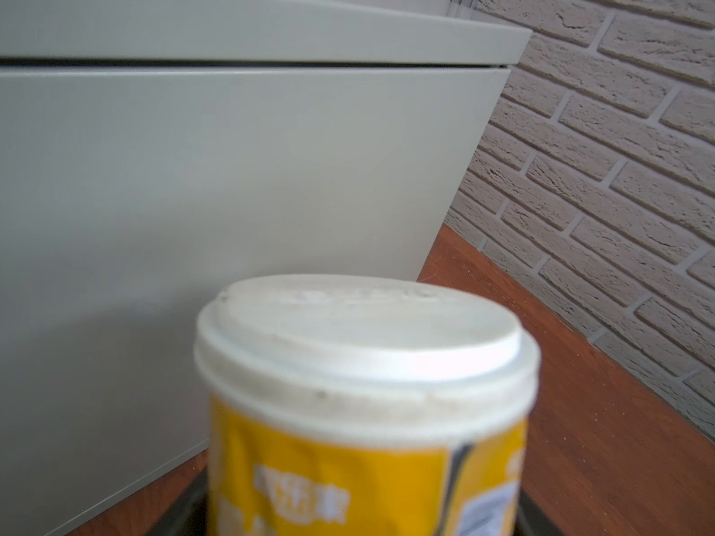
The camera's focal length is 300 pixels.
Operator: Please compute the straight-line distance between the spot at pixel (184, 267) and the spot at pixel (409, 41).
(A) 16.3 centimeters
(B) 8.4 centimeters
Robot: A
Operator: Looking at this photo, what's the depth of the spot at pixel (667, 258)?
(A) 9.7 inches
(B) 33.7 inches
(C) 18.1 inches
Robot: C
